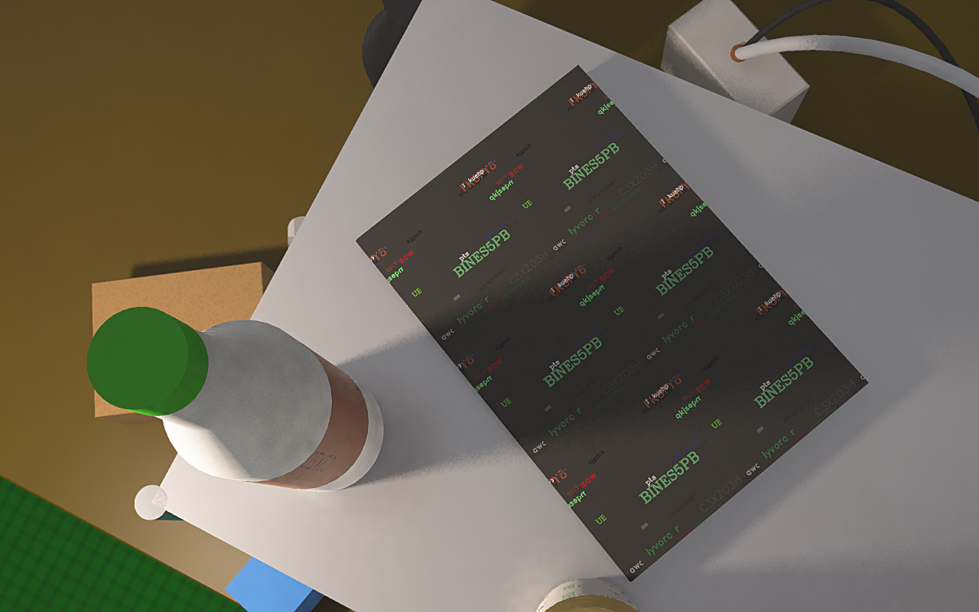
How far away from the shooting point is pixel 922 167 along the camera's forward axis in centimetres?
94.6

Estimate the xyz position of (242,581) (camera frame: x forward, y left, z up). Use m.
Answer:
(0.842, 0.202, -0.224)

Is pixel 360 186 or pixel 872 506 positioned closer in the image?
pixel 872 506

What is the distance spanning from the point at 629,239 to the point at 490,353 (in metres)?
0.090

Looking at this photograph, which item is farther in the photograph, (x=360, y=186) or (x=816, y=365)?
(x=360, y=186)

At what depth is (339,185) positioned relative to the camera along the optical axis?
0.549m

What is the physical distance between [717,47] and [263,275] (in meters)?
0.443

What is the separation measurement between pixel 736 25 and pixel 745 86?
5.7cm

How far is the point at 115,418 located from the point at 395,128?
488 mm

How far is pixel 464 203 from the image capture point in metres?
0.530

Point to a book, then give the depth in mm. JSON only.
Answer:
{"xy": [609, 320], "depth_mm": 511}

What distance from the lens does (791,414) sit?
49.5 centimetres

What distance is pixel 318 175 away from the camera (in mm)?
991

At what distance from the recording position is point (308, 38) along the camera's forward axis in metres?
1.022

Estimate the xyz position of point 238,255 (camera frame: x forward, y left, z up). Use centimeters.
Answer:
(98.0, 23.9, 4.8)

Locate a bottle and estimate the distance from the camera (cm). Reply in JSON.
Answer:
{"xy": [239, 398], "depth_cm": 34.2}

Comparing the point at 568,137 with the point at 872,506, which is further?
the point at 568,137

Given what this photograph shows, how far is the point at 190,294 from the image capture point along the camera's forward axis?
904 millimetres

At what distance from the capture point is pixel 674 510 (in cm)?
48.9
